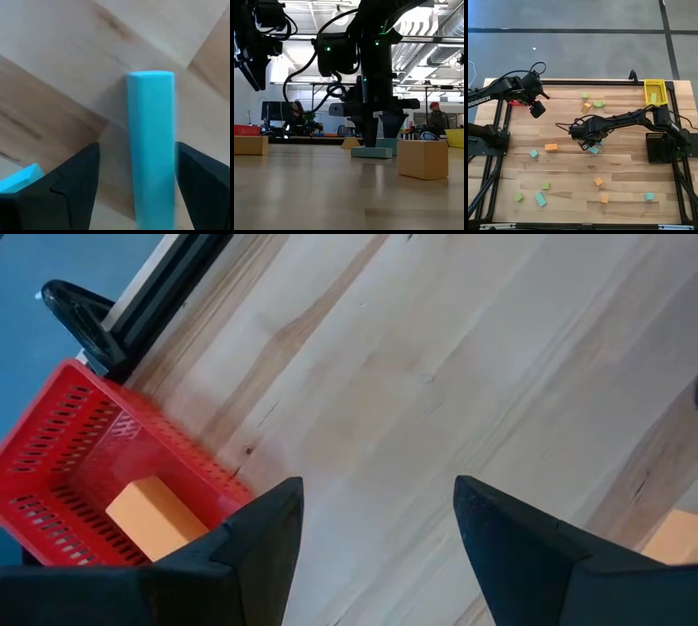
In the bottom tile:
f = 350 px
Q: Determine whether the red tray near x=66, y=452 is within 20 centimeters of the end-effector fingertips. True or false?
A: False.
